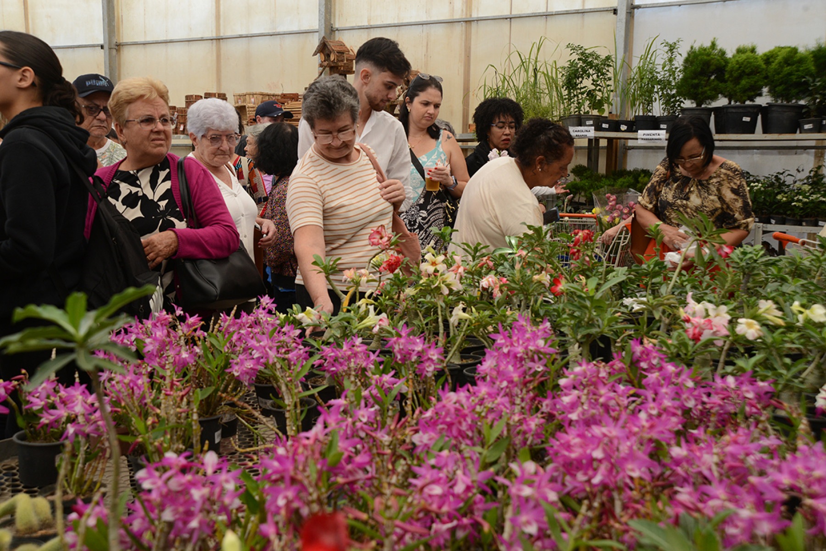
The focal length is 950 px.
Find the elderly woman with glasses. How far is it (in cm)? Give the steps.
Position in the image: (334, 195)
Edges: (330, 312), (339, 78)
Span in the image = √((339 - 330)² + (312 - 78)²) = 234 px
Actual span ≈ 80.2 cm
Depth = focal length · actual span / span in the image = 950 · 80.2 / 234 = 325.6 cm
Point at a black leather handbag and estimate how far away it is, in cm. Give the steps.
Position in the image: (213, 271)
Edges: (178, 160), (231, 307)
Span in the image = √((231 - 178)² + (307 - 160)²) = 156 px
Actual span ≈ 52.5 cm
Depth = focal length · actual span / span in the image = 950 · 52.5 / 156 = 319.7 cm
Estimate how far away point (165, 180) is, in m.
3.271
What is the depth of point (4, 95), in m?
2.796
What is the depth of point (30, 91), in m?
2.830
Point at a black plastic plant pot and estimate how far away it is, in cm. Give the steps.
Position in the image: (36, 461)
Edges: (24, 431), (45, 485)
Span in the image = √((45 - 24)² + (485 - 431)²) = 58 px
Actual span ≈ 13.0 cm
Depth = focal length · actual span / span in the image = 950 · 13.0 / 58 = 212.9 cm
